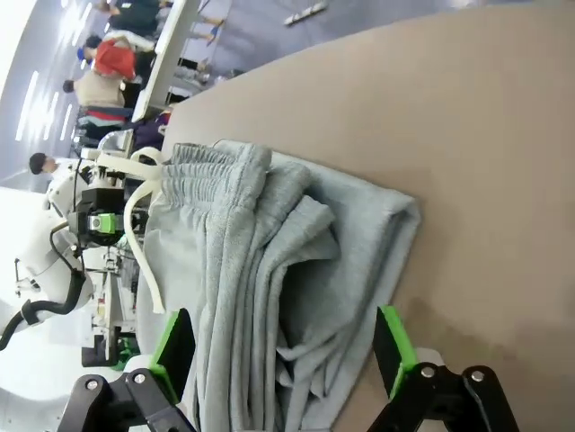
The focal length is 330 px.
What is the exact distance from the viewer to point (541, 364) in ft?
0.297

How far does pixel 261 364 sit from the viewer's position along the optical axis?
173mm

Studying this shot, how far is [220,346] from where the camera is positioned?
0.533 ft

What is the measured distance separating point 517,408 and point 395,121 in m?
0.156

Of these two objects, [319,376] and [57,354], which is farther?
[57,354]

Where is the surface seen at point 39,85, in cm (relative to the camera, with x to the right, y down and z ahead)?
(-409.1, -230.8, 388.5)

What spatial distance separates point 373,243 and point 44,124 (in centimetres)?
647.7

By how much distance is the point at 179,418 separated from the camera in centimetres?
7.3

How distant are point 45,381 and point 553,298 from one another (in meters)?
3.570

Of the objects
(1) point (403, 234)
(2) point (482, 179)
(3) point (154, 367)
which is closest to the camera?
(3) point (154, 367)

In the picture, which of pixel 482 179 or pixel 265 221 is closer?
pixel 482 179

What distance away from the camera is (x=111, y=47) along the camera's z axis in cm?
291.4

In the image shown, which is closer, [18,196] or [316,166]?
[316,166]

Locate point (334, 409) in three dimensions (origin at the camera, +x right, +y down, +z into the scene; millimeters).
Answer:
(29, 112, 177)

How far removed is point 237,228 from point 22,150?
5885 millimetres

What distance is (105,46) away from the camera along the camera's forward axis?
9.494 ft

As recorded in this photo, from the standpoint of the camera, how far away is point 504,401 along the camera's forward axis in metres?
0.069

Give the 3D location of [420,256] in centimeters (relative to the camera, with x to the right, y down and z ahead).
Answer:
(6.4, 1.5, 14.9)

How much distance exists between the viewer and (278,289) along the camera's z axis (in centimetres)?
16.8

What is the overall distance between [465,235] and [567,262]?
4.9 centimetres

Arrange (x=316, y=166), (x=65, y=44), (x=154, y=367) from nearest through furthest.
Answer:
(x=154, y=367) < (x=316, y=166) < (x=65, y=44)

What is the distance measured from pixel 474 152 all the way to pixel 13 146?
18.322ft

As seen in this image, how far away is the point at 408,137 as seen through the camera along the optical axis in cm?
16.2
